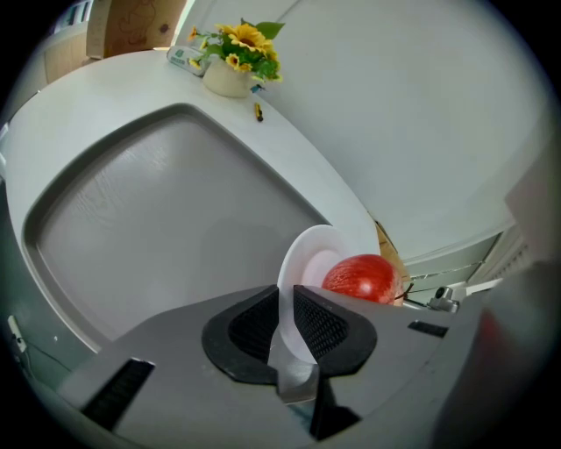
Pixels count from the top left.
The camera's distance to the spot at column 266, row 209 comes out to 17.1 cm.
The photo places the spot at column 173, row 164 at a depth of 11.4 cm.
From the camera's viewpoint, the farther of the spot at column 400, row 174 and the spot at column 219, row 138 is the spot at column 400, row 174.
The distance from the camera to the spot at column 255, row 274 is 13.2 cm.
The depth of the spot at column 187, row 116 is 13.2 cm.
